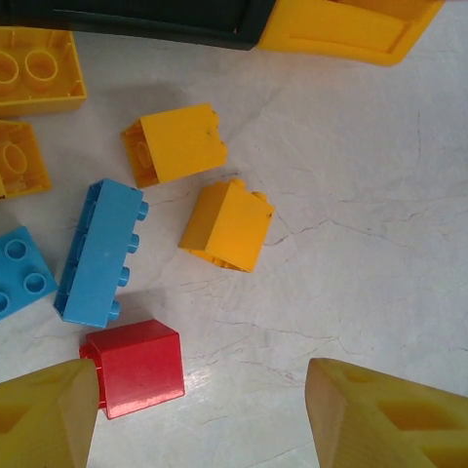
Is the yellow lego seen at (172, 145) positioned more than 2 centimeters off the gripper's forward line of sight? Reply YES or NO.
Answer: YES
If you start at the yellow lego seen at (172, 145) and move toward the yellow brick seen at (230, 218) in the picture, do you go down or up?
Answer: down
is the red lego seen at (137, 356) down or up from the yellow brick seen at (230, 218) in the photo? one word answer
Answer: down
In the photo, is the yellow brick seen at (230, 218) further right or further left than the red lego seen at (137, 356)?
Answer: right
Will the fingertips stop short of the yellow brick seen at (230, 218) if the gripper is pushed forward 20 centimeters? Reply YES or NO.
Answer: NO
